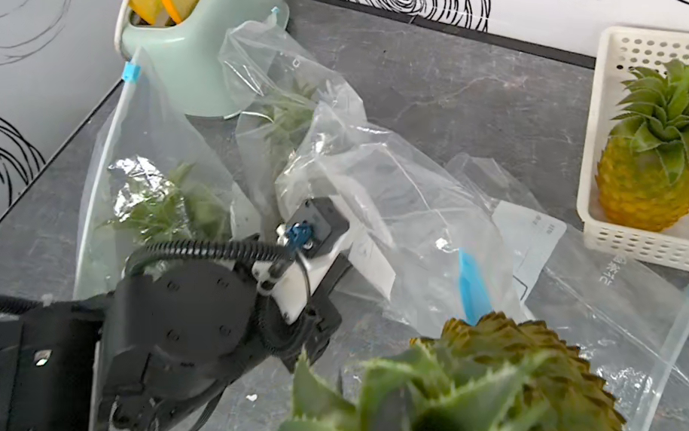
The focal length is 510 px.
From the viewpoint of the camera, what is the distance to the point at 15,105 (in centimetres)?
84.1

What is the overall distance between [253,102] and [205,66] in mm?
123

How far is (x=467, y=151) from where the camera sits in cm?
63.6

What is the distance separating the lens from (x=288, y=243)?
374 millimetres

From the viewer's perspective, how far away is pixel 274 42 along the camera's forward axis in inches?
20.62

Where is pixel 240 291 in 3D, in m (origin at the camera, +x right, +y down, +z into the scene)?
(-0.059, 0.039, 0.335)

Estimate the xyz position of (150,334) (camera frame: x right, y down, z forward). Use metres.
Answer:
(-0.099, 0.055, 0.309)

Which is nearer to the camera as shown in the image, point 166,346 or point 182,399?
point 166,346

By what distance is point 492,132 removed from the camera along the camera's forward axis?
636 millimetres

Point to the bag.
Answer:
[630, 324]

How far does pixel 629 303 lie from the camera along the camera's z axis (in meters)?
0.506

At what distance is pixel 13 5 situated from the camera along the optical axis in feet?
2.571

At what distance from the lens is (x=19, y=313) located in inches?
14.29

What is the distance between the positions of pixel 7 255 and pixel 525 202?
2.263 ft

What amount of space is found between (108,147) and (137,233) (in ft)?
0.252

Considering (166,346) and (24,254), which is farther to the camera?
(24,254)

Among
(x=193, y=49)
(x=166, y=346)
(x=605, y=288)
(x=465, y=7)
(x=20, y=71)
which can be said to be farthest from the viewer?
(x=20, y=71)

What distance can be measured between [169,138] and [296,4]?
478mm
